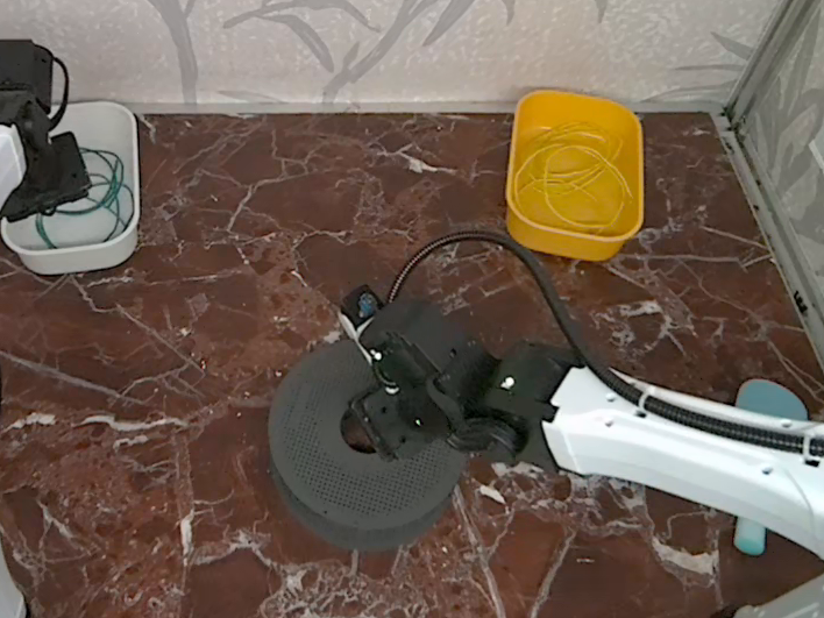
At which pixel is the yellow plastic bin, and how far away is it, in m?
(574, 182), 1.134 m
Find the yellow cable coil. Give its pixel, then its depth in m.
(580, 175), 1.135 m
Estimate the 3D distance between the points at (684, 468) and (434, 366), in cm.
18.3
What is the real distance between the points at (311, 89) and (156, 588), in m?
0.703
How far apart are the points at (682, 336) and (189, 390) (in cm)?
57.8
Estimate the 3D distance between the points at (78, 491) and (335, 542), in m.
0.271
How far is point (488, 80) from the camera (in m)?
1.260
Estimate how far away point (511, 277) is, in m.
1.062
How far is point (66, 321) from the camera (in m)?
1.016
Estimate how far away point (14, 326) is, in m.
1.014
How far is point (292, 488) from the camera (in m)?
0.823
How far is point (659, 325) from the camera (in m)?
1.017
